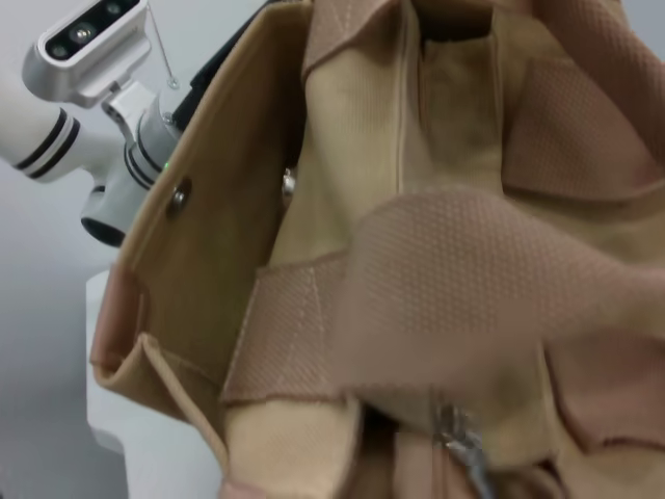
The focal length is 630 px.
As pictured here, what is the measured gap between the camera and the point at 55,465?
802mm

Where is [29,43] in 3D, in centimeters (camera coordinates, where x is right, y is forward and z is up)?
(-36.5, 74.7, 24.5)

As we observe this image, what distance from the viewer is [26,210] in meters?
0.78

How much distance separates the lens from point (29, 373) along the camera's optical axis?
83.6 centimetres

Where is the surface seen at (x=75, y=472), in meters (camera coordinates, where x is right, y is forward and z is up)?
(-0.324, 0.780, -0.272)

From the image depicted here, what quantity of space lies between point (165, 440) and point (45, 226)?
0.32 meters

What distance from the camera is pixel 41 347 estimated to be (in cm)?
83.1

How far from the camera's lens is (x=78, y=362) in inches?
33.58

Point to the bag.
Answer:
[354,135]

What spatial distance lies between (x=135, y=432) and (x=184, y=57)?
0.46 metres

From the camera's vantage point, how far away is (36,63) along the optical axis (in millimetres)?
340

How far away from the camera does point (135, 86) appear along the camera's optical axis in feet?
1.25

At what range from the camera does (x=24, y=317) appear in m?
0.81

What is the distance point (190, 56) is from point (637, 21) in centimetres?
52.5

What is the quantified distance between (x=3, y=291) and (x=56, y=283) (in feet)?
0.20
